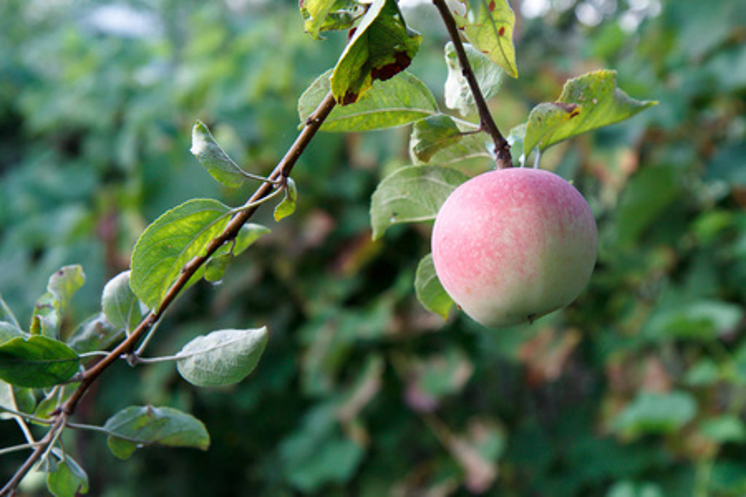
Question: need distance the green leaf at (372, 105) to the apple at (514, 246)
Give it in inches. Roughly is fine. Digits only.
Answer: 4

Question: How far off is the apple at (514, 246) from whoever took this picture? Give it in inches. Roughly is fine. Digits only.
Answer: 18

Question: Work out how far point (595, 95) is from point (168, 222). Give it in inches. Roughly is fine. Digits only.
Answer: 8

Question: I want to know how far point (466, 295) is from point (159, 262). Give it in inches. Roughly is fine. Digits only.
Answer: 5

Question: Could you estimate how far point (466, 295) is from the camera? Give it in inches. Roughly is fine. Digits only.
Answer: 19

